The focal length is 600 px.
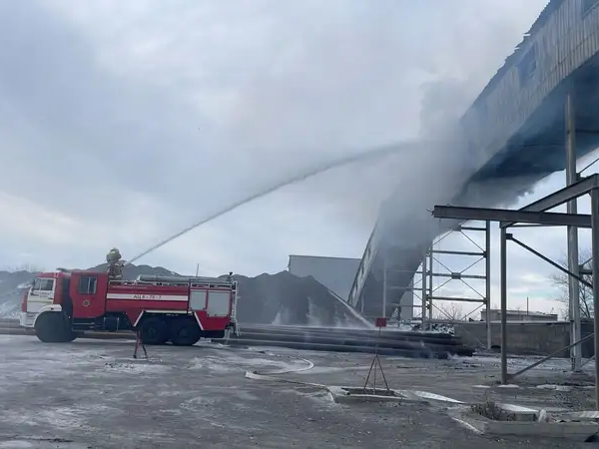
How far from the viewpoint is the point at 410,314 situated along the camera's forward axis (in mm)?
43129

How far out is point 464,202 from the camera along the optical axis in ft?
86.0

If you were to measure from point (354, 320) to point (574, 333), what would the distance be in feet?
53.3

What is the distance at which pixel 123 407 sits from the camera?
913 cm

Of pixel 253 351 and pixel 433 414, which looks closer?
pixel 433 414

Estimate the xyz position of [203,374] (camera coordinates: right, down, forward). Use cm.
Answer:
(-226, 353, 1421)

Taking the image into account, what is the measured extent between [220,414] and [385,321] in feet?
16.0

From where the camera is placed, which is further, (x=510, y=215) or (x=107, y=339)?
(x=107, y=339)

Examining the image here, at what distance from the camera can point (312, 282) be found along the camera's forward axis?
39.5 m

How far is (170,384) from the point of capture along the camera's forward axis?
39.5 ft

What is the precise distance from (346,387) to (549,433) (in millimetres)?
4743

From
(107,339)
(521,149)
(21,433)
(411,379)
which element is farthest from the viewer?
(107,339)

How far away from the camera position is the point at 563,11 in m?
17.9

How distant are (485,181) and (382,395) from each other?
53.0ft

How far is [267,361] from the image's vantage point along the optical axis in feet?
60.7

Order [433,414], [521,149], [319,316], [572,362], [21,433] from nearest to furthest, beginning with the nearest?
[21,433]
[433,414]
[572,362]
[521,149]
[319,316]

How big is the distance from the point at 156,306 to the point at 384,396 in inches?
605

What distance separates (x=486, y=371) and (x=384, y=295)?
12.7m

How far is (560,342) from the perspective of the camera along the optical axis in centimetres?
2926

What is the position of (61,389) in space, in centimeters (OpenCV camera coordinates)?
(-423, 294, 1080)

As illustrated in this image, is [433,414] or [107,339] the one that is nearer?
[433,414]

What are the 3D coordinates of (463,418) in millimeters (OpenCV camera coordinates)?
(2287, 2704, 8388)

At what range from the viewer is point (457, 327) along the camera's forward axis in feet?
112
